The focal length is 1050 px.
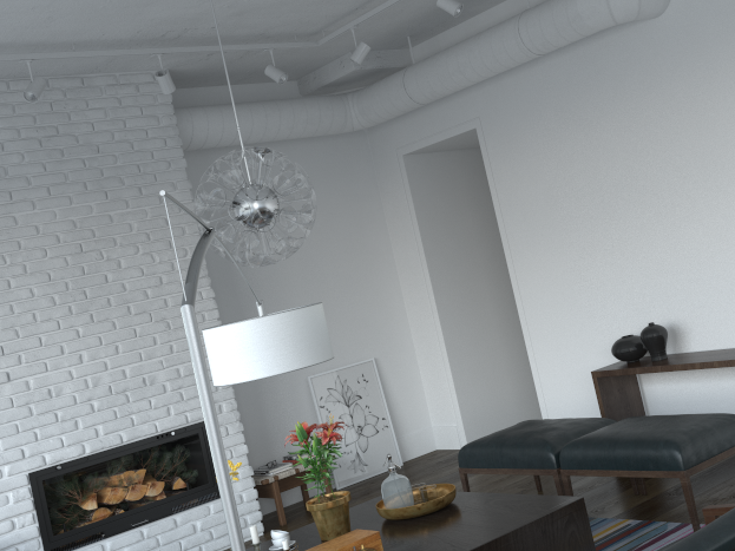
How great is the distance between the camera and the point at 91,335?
6.74 metres

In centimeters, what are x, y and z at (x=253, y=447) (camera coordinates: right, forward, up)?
(-83, 791, -126)

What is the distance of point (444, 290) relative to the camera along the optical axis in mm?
8601

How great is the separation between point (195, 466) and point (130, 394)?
25.6 inches

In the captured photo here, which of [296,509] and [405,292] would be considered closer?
[296,509]

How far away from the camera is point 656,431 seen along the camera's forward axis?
510cm

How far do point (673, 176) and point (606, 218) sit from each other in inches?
25.0

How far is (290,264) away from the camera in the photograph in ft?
27.2

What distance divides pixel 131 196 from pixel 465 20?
2.72 m

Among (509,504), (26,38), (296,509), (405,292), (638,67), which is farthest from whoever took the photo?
(405,292)

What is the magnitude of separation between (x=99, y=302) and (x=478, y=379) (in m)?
3.29

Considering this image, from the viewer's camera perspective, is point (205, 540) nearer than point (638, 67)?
No

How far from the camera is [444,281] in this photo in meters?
8.62

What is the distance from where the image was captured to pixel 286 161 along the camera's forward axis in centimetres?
494

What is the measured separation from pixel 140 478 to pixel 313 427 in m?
2.36

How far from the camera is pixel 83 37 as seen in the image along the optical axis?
6069mm

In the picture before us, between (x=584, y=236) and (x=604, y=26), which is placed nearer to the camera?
(x=604, y=26)

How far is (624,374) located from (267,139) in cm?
320

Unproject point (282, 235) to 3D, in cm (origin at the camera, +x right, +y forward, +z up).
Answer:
(-40, 507, 19)

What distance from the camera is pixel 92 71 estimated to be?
22.6ft

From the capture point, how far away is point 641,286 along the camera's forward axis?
22.1 feet

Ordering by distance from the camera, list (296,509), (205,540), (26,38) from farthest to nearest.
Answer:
1. (296,509)
2. (205,540)
3. (26,38)

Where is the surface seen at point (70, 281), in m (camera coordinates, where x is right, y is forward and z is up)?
(-1.84, 6.70, -0.03)
